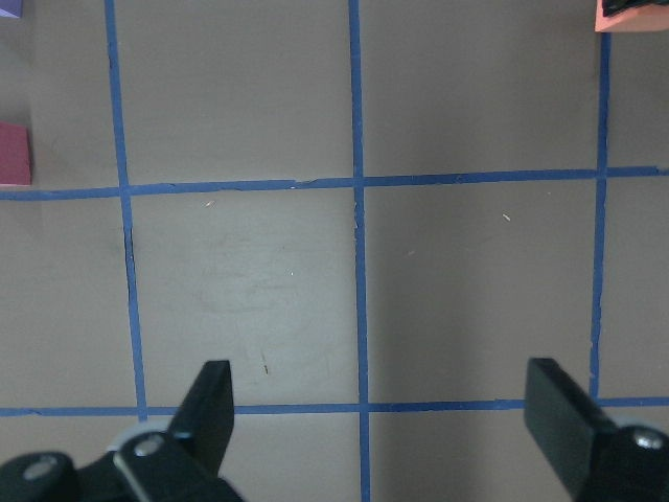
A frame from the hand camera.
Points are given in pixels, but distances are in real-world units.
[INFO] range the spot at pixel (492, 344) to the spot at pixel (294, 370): 21.0 cm
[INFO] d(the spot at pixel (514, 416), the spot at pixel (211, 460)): 46.8 cm
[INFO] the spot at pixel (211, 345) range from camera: 51.9 cm
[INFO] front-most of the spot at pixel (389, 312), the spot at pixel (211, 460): the spot at pixel (211, 460)
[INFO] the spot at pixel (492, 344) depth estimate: 50.8 cm
